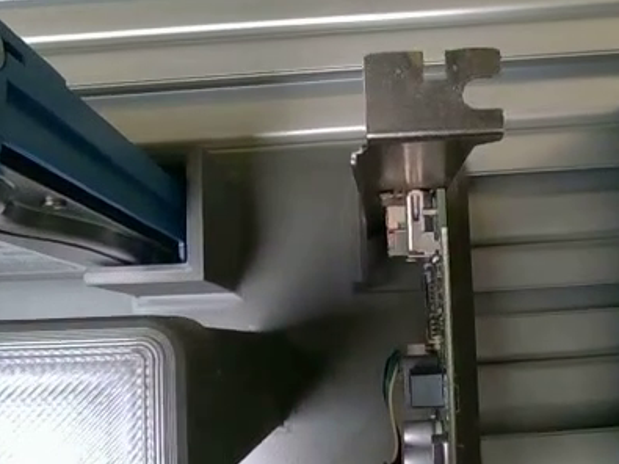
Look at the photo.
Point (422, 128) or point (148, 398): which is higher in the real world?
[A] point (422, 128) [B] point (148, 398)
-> [B]
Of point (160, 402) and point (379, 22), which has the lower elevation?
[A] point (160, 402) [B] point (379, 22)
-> [B]
